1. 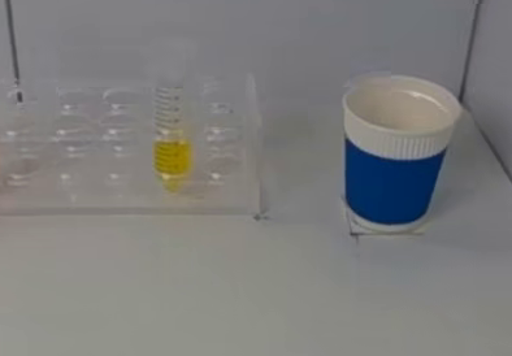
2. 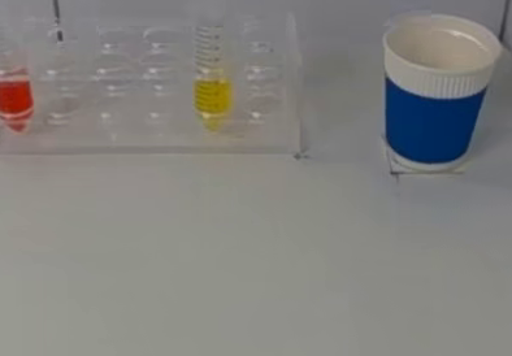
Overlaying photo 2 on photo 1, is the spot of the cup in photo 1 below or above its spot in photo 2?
Below
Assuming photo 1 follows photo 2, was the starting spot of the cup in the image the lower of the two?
No
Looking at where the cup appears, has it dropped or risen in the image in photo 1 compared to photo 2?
Dropped
